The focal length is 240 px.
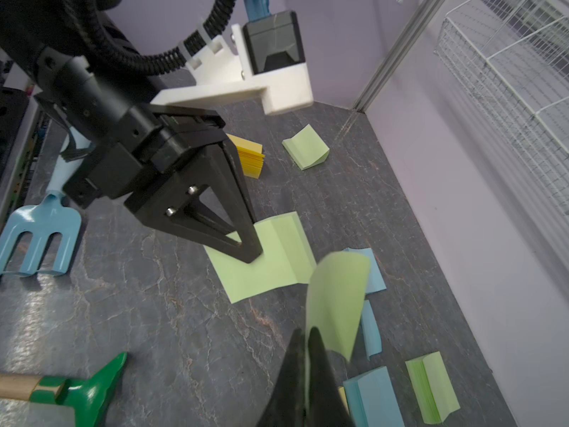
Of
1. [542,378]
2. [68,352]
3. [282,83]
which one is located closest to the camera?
[282,83]

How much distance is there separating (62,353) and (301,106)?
1.070ft

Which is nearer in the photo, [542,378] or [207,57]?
[207,57]

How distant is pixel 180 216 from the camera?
5.55 inches

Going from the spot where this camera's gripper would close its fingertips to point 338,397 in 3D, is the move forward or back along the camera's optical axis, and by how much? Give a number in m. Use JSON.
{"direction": "back", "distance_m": 0.033}

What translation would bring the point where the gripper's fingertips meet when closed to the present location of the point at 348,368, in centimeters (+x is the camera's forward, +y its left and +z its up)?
(25.7, -8.8, -16.6)

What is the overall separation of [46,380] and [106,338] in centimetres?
4.8

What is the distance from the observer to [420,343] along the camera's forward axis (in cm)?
41.9

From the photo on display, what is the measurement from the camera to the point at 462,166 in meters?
0.515

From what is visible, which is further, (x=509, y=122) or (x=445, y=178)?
(x=445, y=178)

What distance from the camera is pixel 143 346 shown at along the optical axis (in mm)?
286

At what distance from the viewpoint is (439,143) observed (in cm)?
56.5

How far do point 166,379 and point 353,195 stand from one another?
0.443m

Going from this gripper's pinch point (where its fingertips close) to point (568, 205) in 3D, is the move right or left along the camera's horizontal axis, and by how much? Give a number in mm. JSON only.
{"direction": "right", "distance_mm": 359}

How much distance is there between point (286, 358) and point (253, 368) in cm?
27.5

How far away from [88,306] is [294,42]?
1.084 feet

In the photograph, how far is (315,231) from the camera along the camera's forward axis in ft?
1.476

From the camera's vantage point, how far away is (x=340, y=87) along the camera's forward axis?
2.366 ft

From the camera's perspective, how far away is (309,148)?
0.522 meters

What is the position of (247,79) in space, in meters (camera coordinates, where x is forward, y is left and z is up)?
(0.118, 0.018, 0.062)

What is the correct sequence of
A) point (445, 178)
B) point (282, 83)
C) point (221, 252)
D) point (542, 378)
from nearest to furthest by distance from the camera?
point (282, 83), point (221, 252), point (542, 378), point (445, 178)

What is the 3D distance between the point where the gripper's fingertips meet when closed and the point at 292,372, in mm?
25

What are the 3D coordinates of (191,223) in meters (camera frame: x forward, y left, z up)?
(0.145, 0.053, -0.005)

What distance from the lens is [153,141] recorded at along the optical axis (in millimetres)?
115

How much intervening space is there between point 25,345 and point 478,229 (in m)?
0.711

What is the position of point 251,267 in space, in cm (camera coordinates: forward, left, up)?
(16.4, 2.1, -3.4)

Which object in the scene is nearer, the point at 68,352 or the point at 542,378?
the point at 68,352
